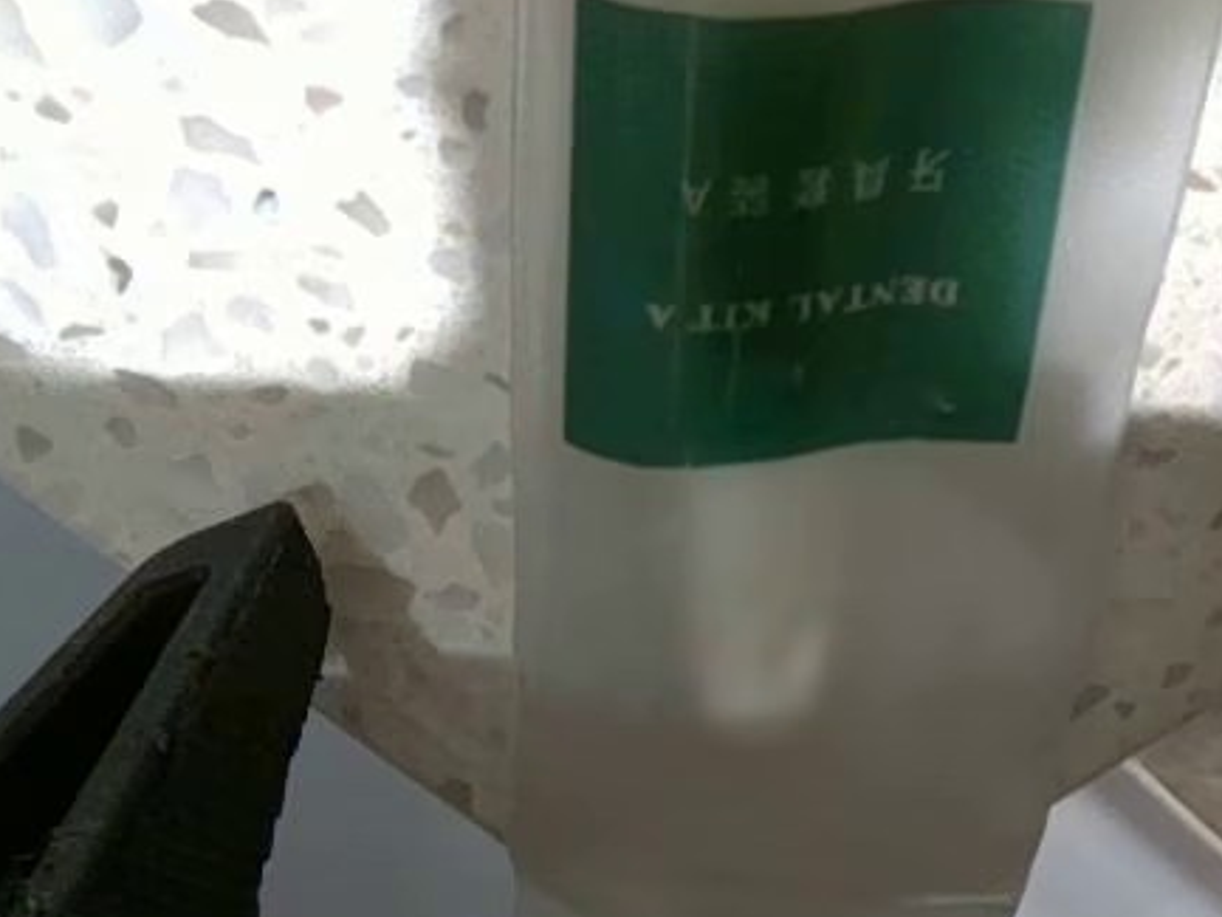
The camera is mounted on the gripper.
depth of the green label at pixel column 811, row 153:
0.103 meters
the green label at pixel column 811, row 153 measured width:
0.028 meters
